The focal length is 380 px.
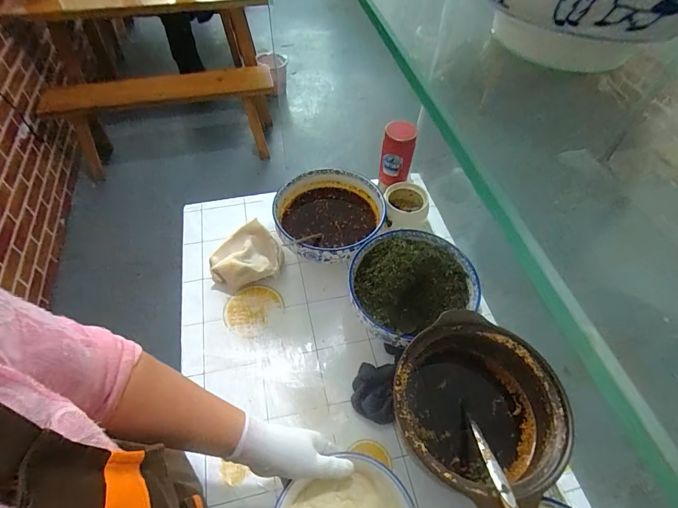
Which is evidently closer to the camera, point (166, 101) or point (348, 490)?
point (348, 490)

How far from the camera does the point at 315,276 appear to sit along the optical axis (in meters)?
0.783

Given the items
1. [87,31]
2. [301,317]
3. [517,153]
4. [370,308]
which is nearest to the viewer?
[370,308]

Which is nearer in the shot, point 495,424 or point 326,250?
point 495,424

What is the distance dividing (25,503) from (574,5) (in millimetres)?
298

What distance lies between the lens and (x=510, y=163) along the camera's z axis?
0.822 m

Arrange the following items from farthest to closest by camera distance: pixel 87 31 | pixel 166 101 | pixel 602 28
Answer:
pixel 87 31, pixel 166 101, pixel 602 28

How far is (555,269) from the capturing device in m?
0.849

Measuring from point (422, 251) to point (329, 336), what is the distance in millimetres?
236

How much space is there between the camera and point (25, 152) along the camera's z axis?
1.493m

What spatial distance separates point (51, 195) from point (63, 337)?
1.778 metres

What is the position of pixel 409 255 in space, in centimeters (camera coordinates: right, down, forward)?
(13.0, 0.3, 69.5)

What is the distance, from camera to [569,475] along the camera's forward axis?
57.7cm

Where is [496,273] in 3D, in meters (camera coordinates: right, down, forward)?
(0.371, 0.046, 0.887)

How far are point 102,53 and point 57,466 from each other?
256.6 cm

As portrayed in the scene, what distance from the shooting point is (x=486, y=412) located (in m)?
0.564

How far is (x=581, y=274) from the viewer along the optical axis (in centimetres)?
83.9

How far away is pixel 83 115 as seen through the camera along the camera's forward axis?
1.805 metres

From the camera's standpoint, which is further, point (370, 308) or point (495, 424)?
point (370, 308)

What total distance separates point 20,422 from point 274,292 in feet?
1.816

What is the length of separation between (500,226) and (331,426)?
563mm

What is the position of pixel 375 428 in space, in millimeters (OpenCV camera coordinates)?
(59, 283, 610)

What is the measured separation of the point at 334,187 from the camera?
84.9 cm
